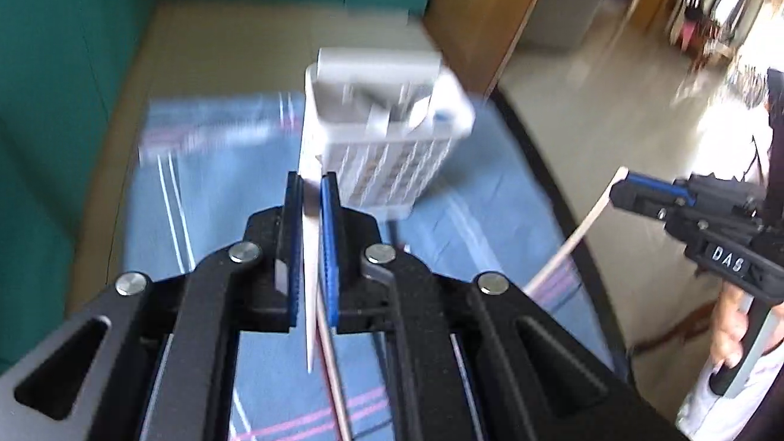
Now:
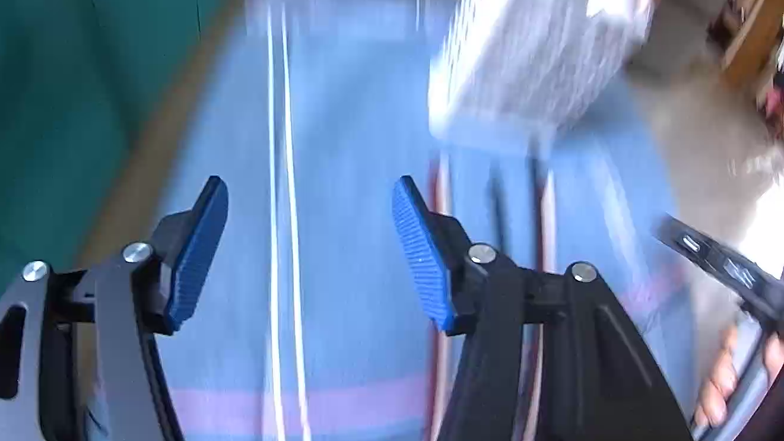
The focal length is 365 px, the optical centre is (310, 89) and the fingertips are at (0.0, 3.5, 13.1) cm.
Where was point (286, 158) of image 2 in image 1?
[190, 262]
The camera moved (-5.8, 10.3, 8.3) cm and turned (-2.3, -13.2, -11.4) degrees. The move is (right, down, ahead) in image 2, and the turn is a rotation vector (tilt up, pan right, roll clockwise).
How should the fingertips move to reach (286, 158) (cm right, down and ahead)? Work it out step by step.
In image 1: (190, 262)
Lens distortion: too large to triangulate
Depth ≈ 26.2 cm
Right of the camera = (x - centre x) × depth / focal length = (286 - 310) × 26.2 / 365 = -1.7 cm
Down from the camera = (y - centre y) × depth / focal length = (158 - 89) × 26.2 / 365 = 5.0 cm
From the fingertips = (right, down, depth) - fingertips = (-1.7, 5.0, 26.2) - (0.0, 3.5, 13.1) = (-1.7, 1.5, 13.1) cm
Would the fingertips close on that exact spot? no
